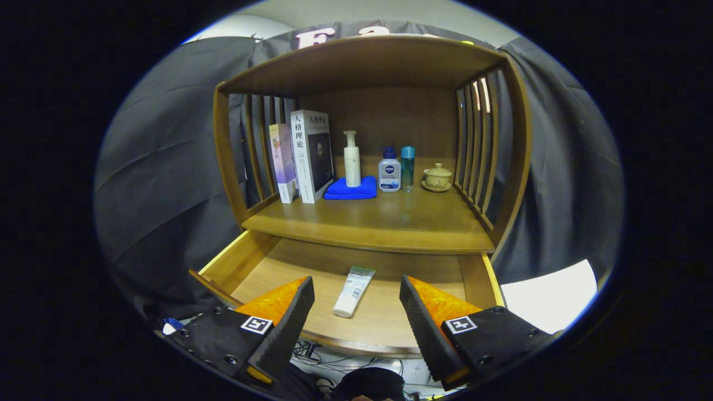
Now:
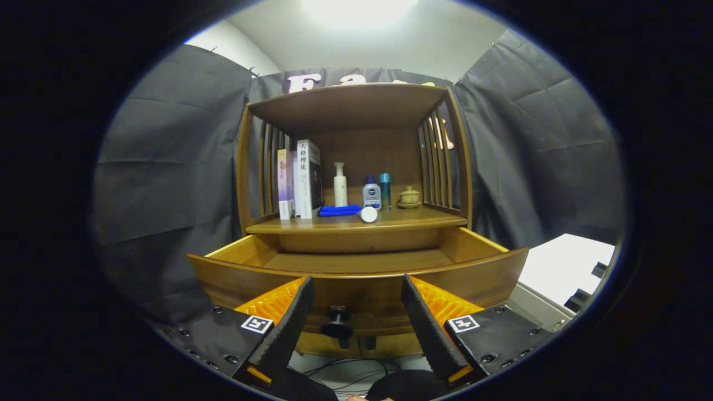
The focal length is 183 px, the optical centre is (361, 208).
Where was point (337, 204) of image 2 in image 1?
[348, 180]
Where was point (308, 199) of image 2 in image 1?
[309, 181]
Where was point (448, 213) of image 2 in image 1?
[478, 221]
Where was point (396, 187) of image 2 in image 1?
[423, 160]
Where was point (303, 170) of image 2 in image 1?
[300, 148]
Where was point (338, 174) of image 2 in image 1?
[350, 144]
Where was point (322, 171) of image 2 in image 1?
[332, 138]
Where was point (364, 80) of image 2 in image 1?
[388, 31]
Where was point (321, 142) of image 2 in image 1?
[330, 105]
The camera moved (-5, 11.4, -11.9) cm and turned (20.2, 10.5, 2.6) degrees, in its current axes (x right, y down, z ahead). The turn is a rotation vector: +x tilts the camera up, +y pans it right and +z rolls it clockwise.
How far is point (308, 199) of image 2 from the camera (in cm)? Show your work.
In image 1: (309, 181)
Lens distortion: small
With the camera's turn undone = (309, 181) rotated by (-20.2, -10.5, -2.6) degrees = (269, 250)
Disparity in y = 250 - 199 = 51 px
Pixels from centre = 250 - 208 = 42 px
Depth = (focal length * move down - pixels from centre * move ahead) / disparity = (183 * 11.4 - 42 * (-11.9)) / 51 = (2086.2 - (-499.8)) / 51 = 2586 / 51 = 50.7 cm
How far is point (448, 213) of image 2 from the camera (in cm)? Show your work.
In image 1: (478, 221)
Lens distortion: too large to triangulate
Estimated depth: about 46.2 cm
